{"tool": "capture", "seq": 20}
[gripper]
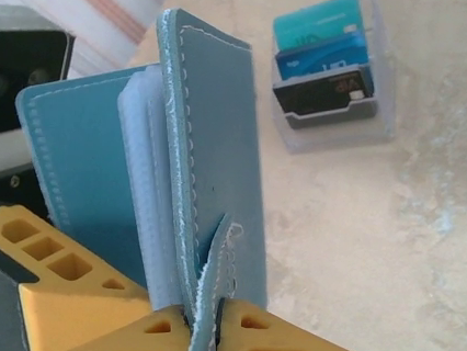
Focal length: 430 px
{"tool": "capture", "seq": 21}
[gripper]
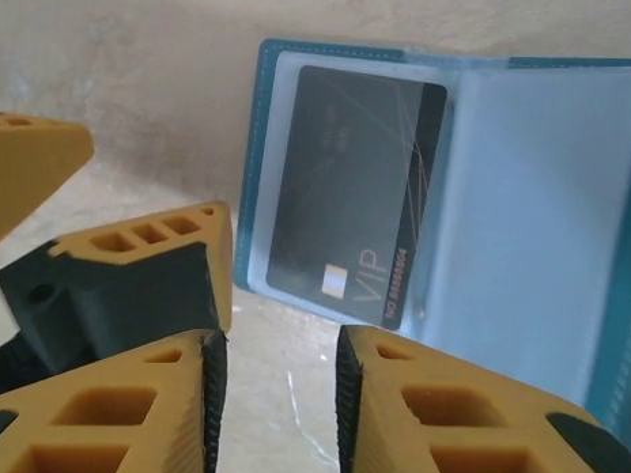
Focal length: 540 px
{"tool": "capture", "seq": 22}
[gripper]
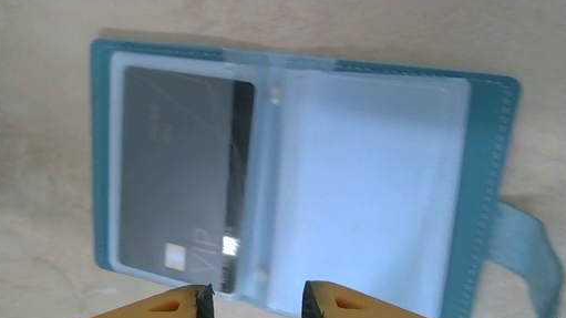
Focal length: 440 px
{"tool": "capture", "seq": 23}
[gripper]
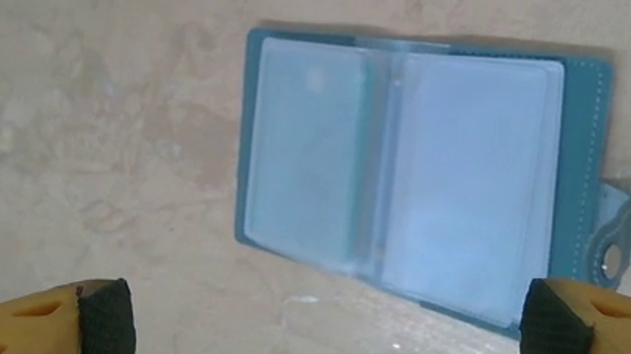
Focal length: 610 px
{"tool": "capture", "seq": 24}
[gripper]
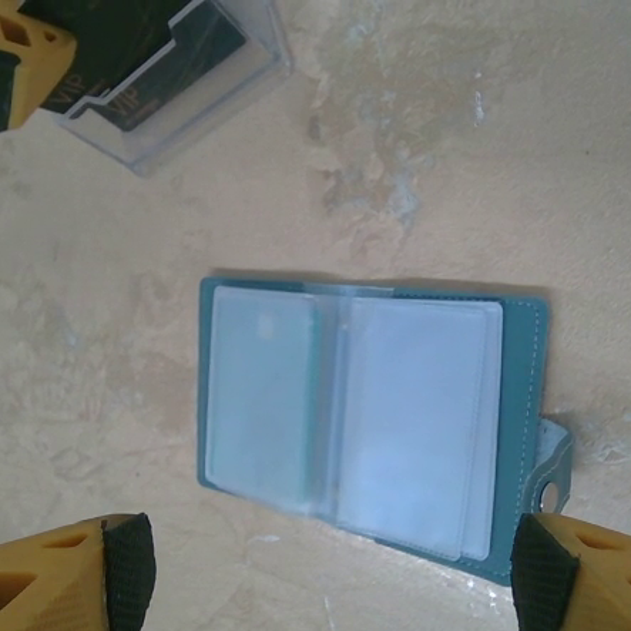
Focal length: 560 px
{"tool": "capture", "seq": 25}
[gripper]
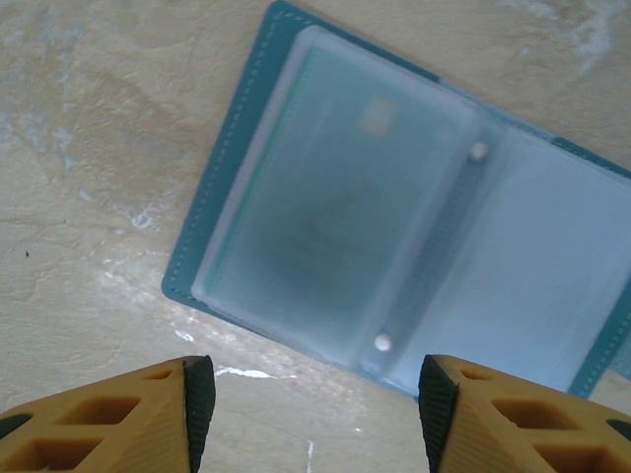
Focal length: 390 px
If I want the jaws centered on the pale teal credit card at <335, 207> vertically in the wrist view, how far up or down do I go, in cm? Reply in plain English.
In the gripper's frame, the pale teal credit card at <335, 207> sits relative to its pointing line, up or down, at 2.3 centimeters up.

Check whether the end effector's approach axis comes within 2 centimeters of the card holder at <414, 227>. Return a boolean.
false

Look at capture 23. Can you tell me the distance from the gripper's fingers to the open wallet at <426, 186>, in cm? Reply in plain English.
From the fingertips, the distance to the open wallet at <426, 186> comes to 14.9 centimeters.

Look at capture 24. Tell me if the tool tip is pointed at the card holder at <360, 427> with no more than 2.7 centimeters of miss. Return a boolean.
false

